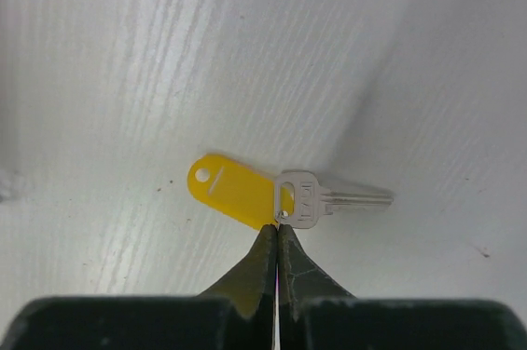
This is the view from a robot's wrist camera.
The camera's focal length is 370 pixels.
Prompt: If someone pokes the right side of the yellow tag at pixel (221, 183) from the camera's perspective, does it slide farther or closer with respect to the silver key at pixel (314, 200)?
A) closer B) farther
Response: B) farther

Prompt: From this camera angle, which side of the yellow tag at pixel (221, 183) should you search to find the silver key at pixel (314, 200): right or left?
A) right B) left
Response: A) right

